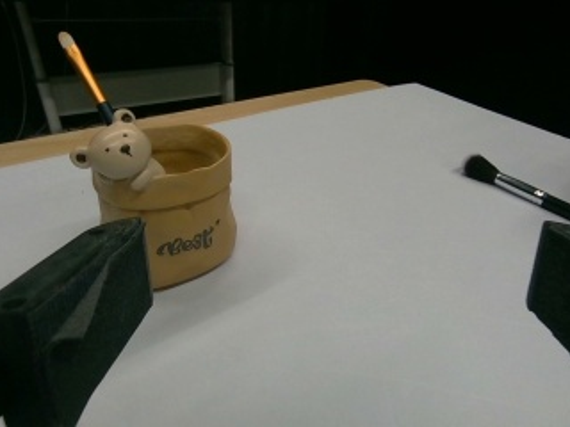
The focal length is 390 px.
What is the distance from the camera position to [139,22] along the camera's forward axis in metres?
1.541

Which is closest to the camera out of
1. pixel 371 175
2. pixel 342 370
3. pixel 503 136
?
pixel 342 370

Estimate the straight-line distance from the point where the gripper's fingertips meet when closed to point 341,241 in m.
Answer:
0.177

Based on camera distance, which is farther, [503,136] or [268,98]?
[268,98]

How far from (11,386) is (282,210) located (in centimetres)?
26.2

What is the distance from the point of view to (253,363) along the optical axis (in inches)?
7.86

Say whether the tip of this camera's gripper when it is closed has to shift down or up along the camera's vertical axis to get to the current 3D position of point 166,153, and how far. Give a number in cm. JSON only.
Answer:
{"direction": "up", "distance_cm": 4.7}

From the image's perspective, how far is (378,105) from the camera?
541 mm

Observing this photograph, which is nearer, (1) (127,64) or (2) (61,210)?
(2) (61,210)

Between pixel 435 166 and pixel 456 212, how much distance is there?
3.34 inches

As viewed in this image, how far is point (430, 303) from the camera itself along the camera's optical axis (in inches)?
9.47

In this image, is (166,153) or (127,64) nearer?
(166,153)

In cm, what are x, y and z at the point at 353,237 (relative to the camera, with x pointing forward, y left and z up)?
(29.1, -5.2, -1.8)

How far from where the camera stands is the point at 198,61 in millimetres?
1733

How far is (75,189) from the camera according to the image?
0.322 metres

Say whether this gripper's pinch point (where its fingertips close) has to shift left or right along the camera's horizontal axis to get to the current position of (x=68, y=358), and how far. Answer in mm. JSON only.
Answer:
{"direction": "left", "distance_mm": 48}

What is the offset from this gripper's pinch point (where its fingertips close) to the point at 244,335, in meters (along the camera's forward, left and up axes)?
(0.101, 0.036, -0.060)

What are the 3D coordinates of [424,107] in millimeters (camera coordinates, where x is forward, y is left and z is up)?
(546, -201, 152)

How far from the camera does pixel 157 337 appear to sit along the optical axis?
0.210m

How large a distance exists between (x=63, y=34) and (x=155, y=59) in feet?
5.156

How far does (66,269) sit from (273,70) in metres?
2.406

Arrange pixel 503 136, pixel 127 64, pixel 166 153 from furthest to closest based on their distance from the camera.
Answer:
pixel 127 64 > pixel 503 136 > pixel 166 153

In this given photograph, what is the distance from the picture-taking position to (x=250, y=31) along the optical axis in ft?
6.918

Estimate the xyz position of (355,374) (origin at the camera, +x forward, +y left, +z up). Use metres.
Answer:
(0.197, -0.036, -0.083)

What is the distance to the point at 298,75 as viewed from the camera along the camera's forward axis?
2.398m

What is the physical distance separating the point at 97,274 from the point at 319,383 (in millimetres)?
153

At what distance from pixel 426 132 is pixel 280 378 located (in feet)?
1.235
